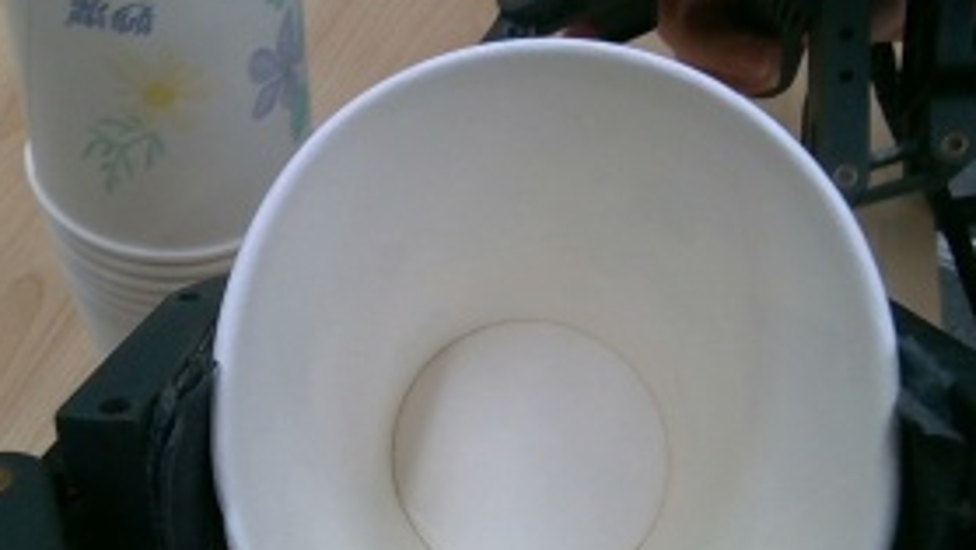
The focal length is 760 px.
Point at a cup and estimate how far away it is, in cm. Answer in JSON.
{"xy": [540, 418], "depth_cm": 12.9}
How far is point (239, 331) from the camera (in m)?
0.081
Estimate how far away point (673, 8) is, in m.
0.211
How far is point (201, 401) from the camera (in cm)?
7.7
